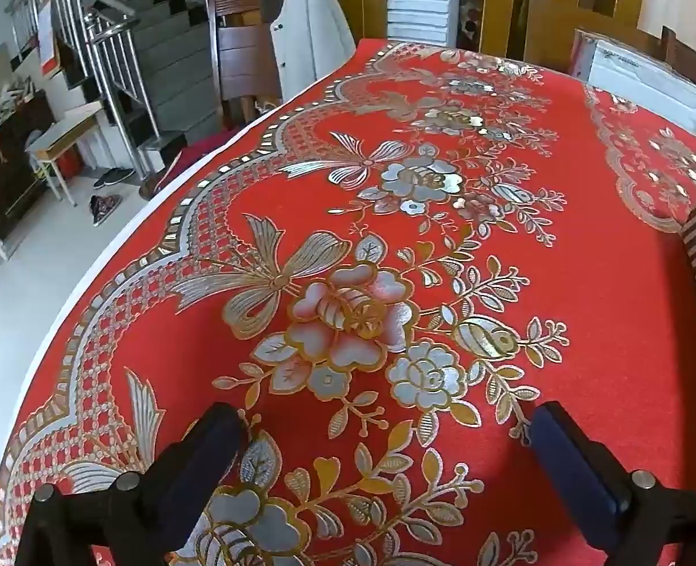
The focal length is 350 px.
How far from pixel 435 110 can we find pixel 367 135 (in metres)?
0.077

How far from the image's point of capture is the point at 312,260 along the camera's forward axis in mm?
161

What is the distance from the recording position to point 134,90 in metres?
1.534

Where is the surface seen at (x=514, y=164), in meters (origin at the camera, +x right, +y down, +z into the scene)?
(0.109, -0.081, 0.207)

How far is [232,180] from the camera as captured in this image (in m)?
0.215

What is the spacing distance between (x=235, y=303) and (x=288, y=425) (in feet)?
0.200

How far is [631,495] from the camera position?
0.047 metres

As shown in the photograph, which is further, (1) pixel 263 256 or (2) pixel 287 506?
(1) pixel 263 256

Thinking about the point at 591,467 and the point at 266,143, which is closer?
the point at 591,467

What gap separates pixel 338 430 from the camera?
11.0cm

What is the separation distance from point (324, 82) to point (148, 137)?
1.974 metres

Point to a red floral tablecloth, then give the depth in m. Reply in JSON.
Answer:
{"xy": [604, 322], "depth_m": 0.125}

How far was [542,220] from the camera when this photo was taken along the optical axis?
16.9 cm

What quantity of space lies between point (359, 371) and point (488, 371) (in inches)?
1.86

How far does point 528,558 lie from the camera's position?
0.240ft

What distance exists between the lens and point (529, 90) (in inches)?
12.39

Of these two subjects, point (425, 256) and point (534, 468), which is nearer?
point (534, 468)

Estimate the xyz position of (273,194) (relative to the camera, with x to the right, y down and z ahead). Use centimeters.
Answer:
(-4.4, -5.2, 19.9)
